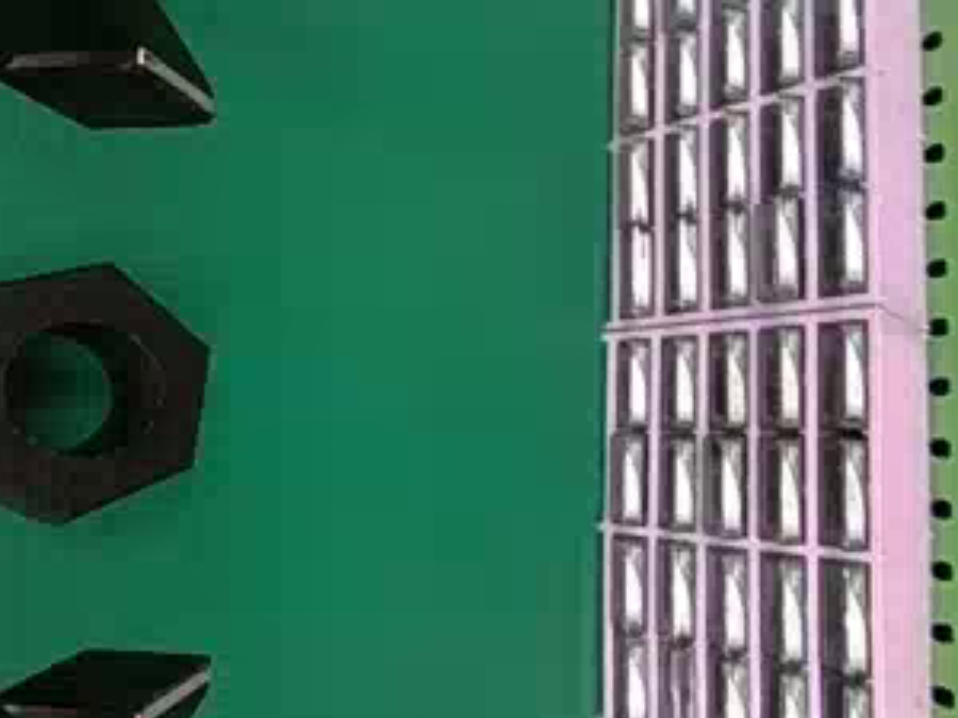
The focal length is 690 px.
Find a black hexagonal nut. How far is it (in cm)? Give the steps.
Position in the image: (84, 304)
Edge pixels: (92, 266), (92, 512)
Size in pixels = 512 - 266 = 246 px
Physical size: about 8.9 cm
Depth = focal length * physical size / size in pixels = 690 * 8.9 / 246 = 25.0 cm
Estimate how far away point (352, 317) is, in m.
0.414
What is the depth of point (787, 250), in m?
0.485
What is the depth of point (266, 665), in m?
0.364
